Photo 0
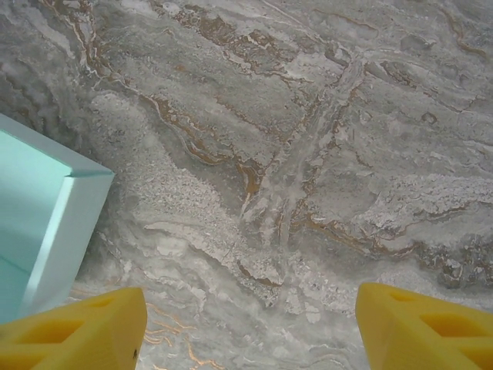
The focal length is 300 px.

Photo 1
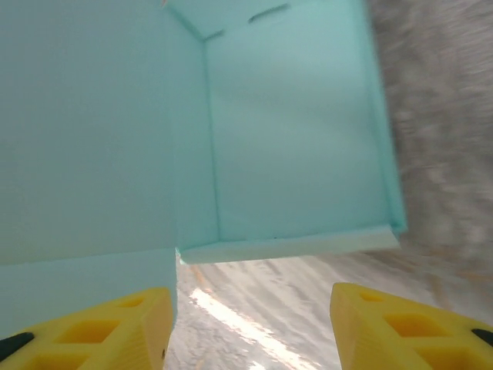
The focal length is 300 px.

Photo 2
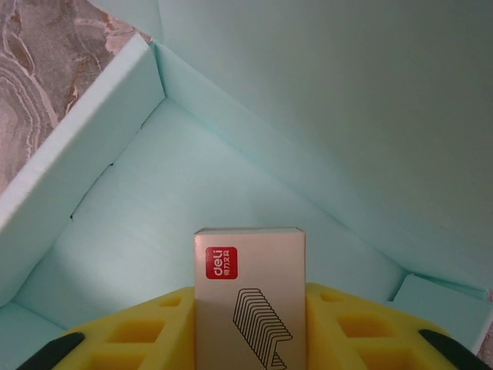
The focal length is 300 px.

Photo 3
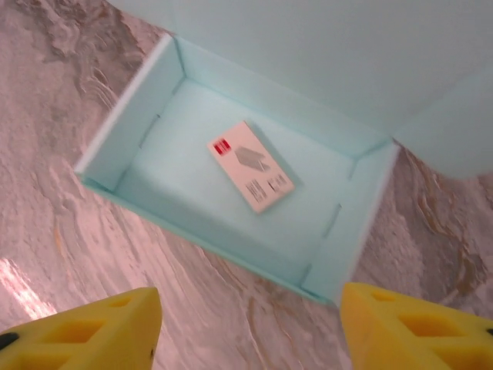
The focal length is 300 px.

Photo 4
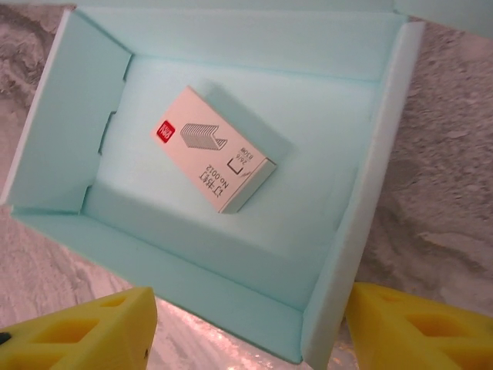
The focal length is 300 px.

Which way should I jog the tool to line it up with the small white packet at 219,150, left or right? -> left
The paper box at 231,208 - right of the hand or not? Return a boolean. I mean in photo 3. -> false
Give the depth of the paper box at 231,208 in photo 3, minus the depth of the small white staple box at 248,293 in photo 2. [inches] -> 4.9
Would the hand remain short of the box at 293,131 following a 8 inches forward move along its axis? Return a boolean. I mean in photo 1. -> false
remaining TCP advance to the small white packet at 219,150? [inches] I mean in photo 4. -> 2.1
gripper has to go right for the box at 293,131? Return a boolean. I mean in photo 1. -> true
